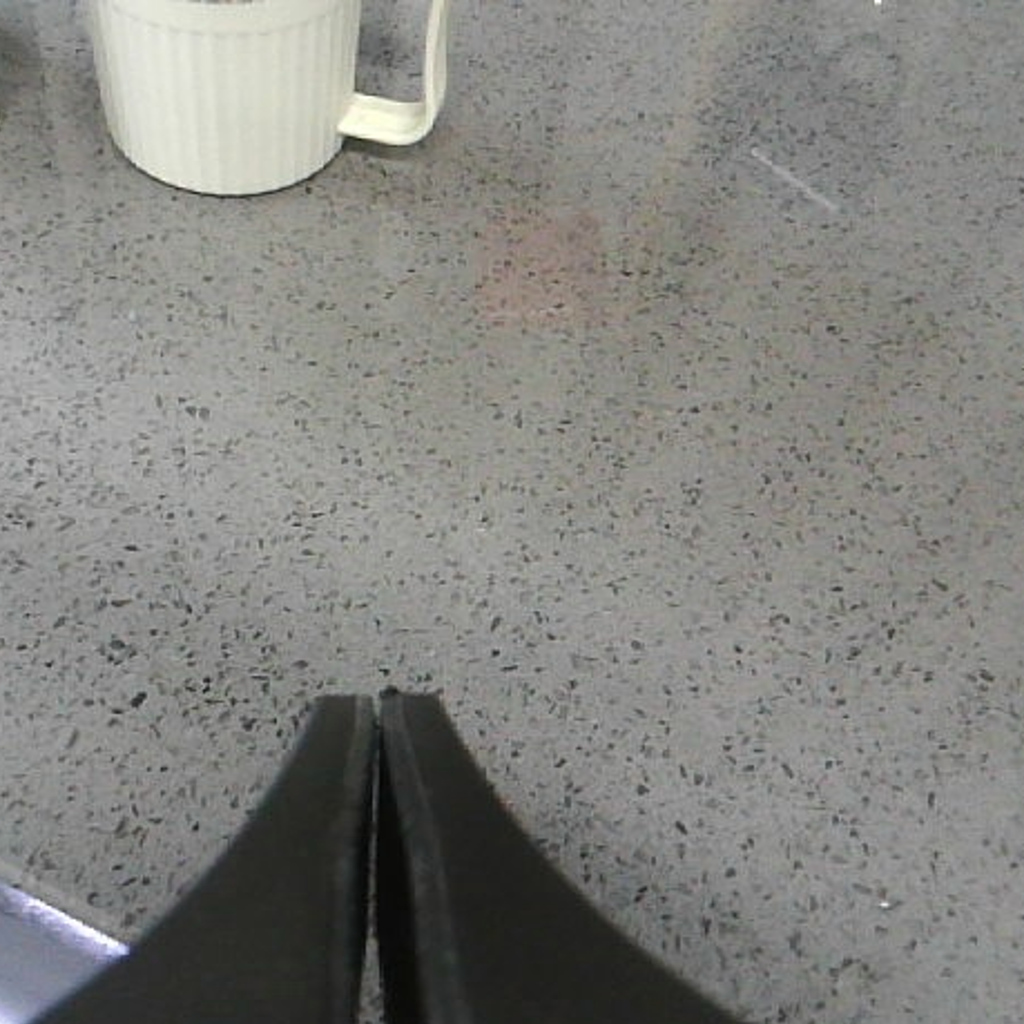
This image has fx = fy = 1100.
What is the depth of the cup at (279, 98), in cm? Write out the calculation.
Actual size: about 9.9 cm
Edge pixels: (101, 98), (442, 98)
Size in the image = 442 - 101 = 341 px
Distance from the camera = focal length * actual size / size in the image = 1100 * 9.9 / 341 = 31.9 cm
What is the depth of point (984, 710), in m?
0.247
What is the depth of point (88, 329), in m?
0.294
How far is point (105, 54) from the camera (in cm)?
30.5
